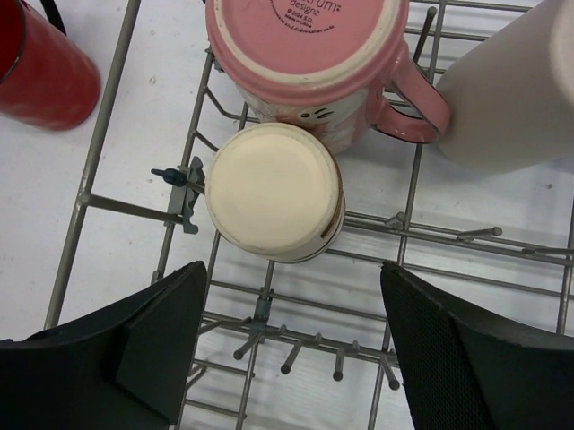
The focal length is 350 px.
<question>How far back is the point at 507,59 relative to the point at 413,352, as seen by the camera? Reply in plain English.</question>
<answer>Around 4.6 centimetres, I think.</answer>
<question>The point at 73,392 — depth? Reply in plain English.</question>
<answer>Maybe 6.3 centimetres.</answer>
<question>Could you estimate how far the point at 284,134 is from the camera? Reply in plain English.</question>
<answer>I'd say 16.7 centimetres.</answer>
